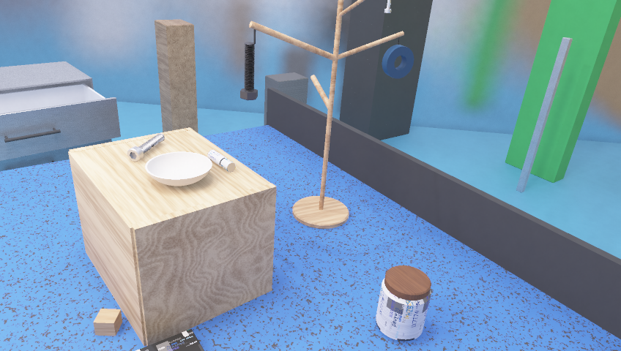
For this image, determine the depth of the battery near 221,161. (in millimeters)
=> 795 mm
Which one is closer up, the bolt near 249,74 or the jar near 403,303?
=> the jar
Is the block near 108,322 less than 900 mm from the camera? True or false?
=> true
Checking: how far is the spot at pixel 161,335 from my camera right now? (in millimeters)
=> 722 mm
quick q: the spot at pixel 61,182 farther from cam than the spot at pixel 86,184? True or false?
=> true
Kindly provide the distance between the bolt near 249,74 and the jar near 403,303. (in millimeters)
=> 498 mm
